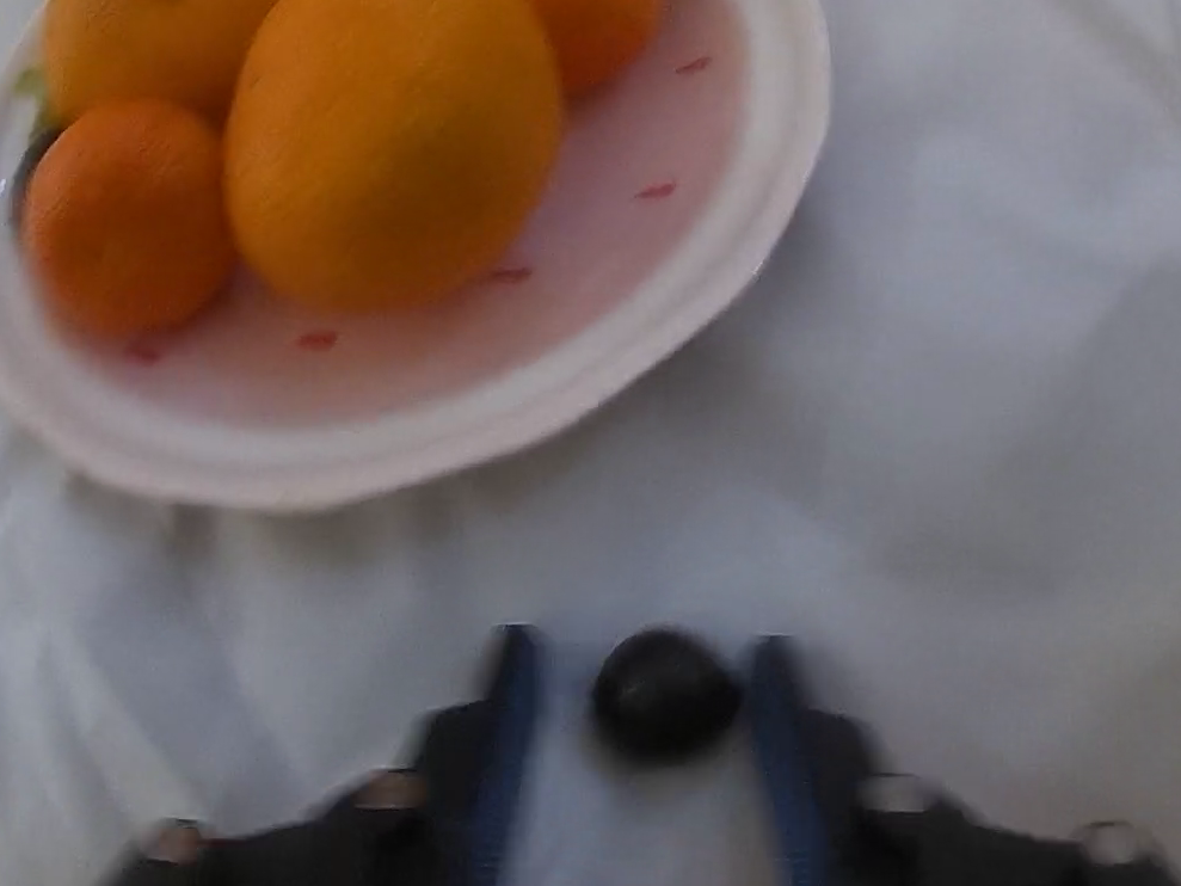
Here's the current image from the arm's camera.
Input: As seen in the frame, should the white plate at pixel (757,204) be carried up or down to reach the small dark round fruit at pixel (664,708)? Format: JSON
Output: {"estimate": "down"}
Input: Is the measured width of the small dark round fruit at pixel (664,708) above 0.01 m? Format: JSON
Output: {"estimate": true}
